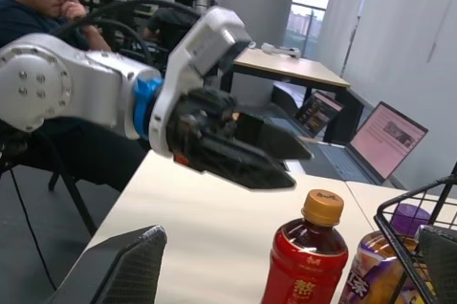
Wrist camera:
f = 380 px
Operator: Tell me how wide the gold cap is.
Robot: 0.028 metres
